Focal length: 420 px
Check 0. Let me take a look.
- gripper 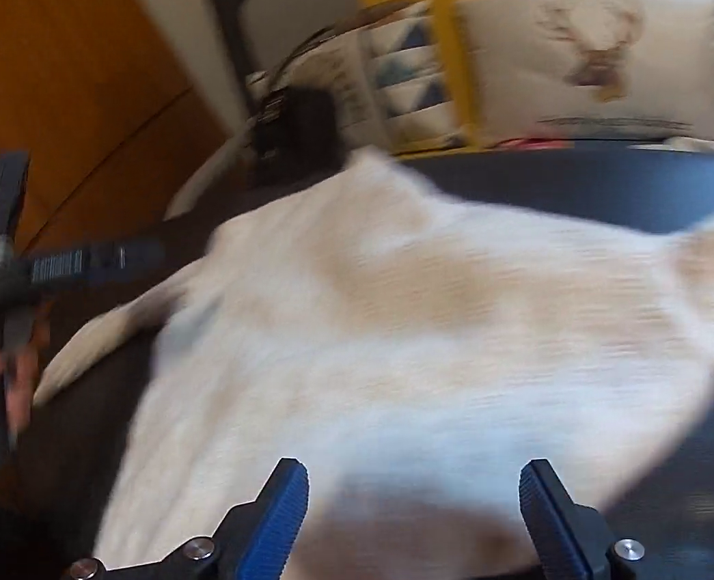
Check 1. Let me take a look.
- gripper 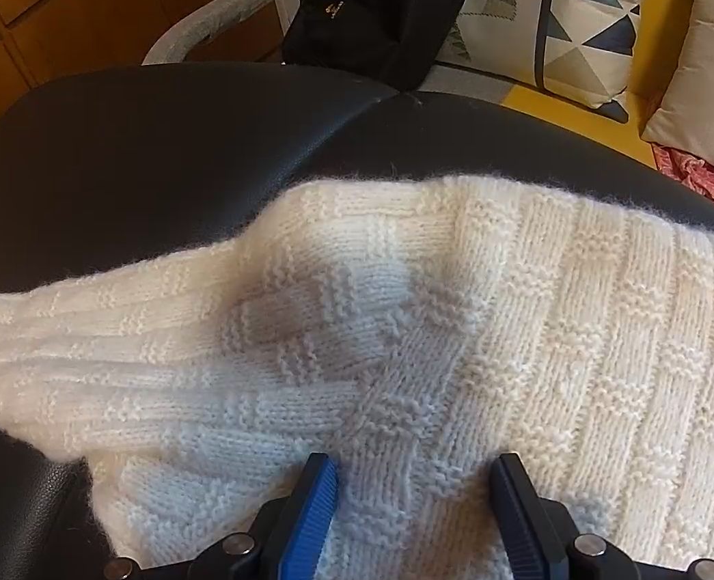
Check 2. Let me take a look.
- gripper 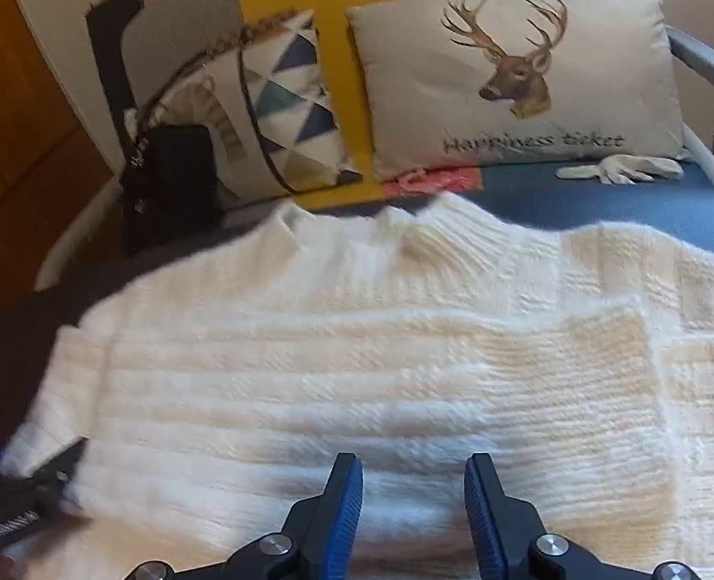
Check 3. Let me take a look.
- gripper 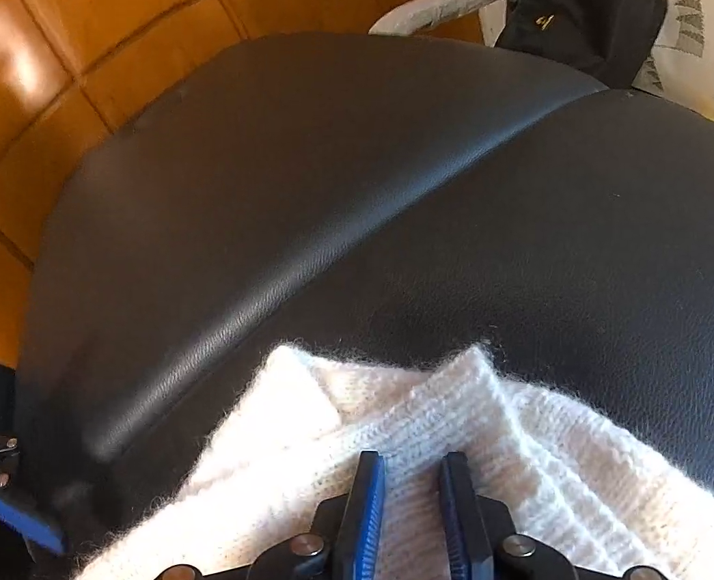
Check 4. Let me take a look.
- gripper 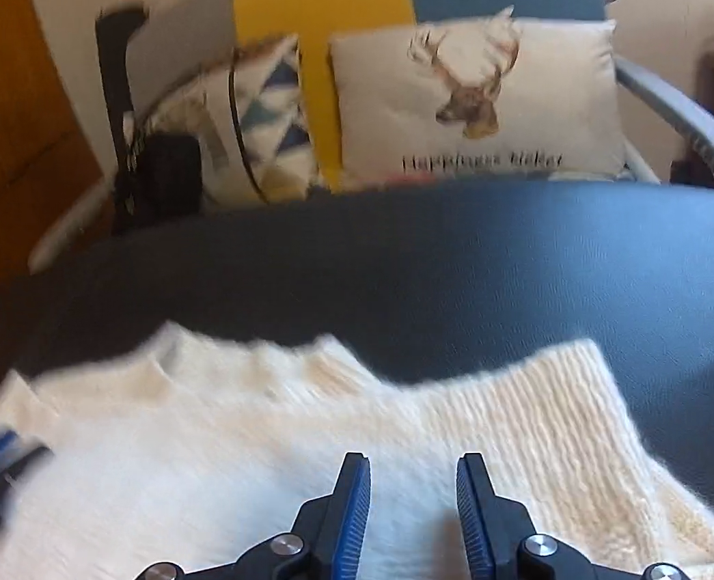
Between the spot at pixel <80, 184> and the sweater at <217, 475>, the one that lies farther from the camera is the spot at pixel <80, 184>.
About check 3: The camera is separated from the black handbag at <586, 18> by 43 cm.
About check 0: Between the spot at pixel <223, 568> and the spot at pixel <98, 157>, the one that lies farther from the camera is the spot at pixel <98, 157>.
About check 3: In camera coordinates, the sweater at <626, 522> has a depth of 8 cm.
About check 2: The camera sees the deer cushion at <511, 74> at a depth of 51 cm.
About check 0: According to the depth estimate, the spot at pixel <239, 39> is 101 cm from the camera.
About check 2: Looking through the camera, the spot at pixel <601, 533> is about 9 cm away.
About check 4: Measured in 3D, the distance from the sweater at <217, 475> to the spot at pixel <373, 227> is 20 cm.
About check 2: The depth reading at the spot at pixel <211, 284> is 26 cm.
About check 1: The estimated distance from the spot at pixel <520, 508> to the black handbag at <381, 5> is 55 cm.
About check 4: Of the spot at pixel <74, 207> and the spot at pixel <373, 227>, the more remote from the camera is the spot at pixel <74, 207>.
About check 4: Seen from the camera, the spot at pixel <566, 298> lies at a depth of 20 cm.
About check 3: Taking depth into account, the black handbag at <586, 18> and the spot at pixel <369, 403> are 60 cm apart.
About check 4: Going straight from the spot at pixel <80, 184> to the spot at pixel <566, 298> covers 166 cm.
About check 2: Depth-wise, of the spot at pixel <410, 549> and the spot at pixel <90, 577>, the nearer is the spot at pixel <410, 549>.
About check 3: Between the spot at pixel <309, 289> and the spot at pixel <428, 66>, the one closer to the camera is the spot at pixel <309, 289>.
